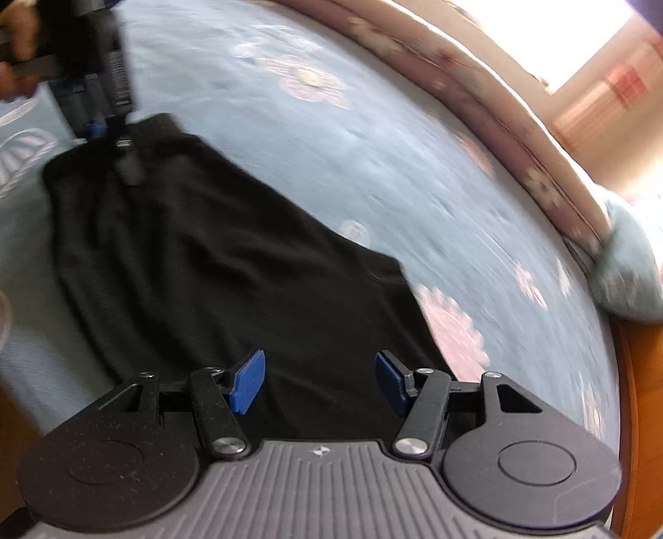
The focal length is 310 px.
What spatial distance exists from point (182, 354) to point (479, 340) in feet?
0.991

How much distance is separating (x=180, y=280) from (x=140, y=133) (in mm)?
162

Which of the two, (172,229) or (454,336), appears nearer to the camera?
(172,229)

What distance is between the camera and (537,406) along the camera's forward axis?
2.53 inches

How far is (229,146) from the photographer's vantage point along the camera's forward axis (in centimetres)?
27.9

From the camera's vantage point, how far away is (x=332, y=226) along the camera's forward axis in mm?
288

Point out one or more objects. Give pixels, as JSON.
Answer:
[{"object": "pale blue cushion", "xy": [626, 270]}]

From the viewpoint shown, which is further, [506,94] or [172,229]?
[506,94]

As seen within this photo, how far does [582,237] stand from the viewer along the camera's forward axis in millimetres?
739

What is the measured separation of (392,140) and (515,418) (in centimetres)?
46.2

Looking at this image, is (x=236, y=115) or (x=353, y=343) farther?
(x=236, y=115)

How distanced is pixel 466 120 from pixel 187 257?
0.872 meters

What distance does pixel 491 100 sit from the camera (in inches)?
26.62

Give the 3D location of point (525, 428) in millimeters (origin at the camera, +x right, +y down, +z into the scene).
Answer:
(48, 34, 56)

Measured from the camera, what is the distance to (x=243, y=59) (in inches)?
14.89

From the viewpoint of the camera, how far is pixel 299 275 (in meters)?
0.248

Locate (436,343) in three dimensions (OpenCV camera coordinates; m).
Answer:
(0.112, 0.056, 0.283)

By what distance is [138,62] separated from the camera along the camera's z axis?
0.904 feet
